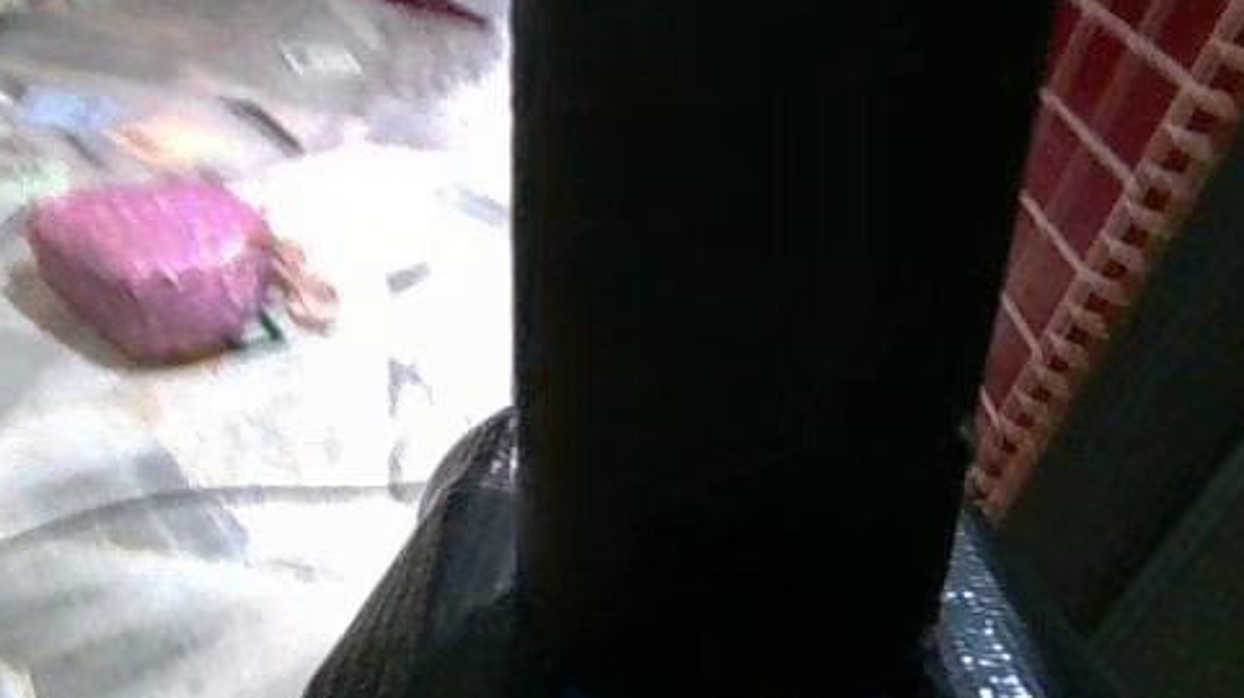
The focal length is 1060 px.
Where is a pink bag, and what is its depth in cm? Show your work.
Location: (159, 262)
Opposite edges: (46, 283), (270, 261)
Span in the image = √((270 − 46)² + (283 − 261)²) = 225 px
Physical span ≈ 26.8 cm
Depth = focal length × physical span ÷ span in the image = 1060 × 26.8 ÷ 225 = 126.3 cm
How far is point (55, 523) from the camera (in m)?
1.068
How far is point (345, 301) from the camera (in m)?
1.451
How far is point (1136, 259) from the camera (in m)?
0.488
